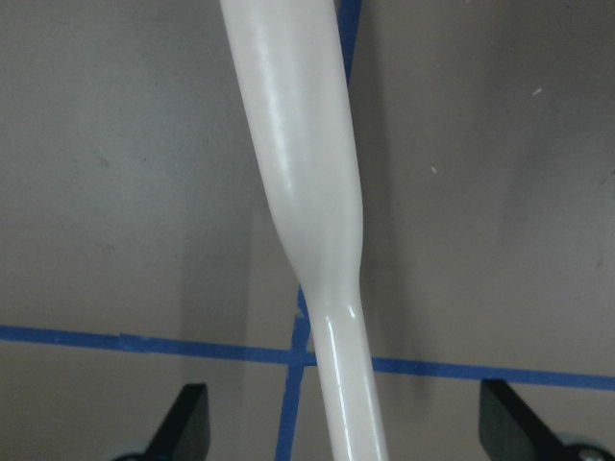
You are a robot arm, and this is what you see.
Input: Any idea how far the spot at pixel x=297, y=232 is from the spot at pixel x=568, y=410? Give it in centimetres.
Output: 22.9 cm
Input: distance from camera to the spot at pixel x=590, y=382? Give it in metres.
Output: 0.272 m
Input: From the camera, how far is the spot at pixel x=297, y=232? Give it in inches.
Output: 6.8 in
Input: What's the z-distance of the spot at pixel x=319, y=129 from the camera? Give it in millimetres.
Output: 161 mm
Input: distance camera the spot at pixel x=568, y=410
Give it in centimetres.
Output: 27.9 cm
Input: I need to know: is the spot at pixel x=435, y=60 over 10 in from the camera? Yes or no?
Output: no
